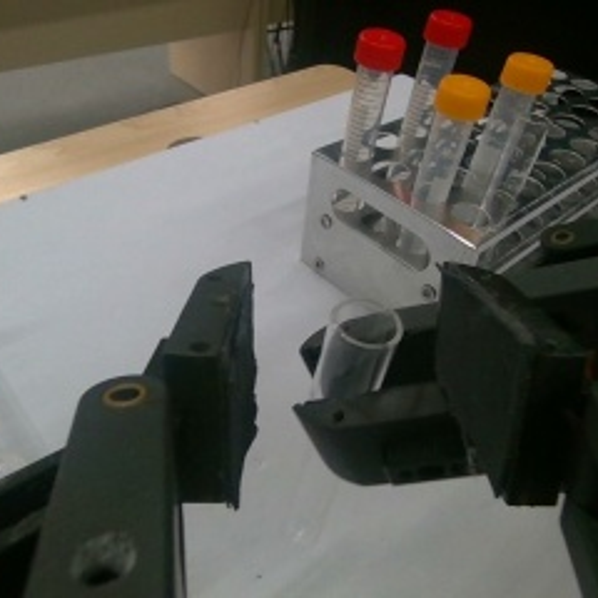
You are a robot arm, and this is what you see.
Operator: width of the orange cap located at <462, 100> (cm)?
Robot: 2.0 cm
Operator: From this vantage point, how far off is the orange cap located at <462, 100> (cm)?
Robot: 21.4 cm
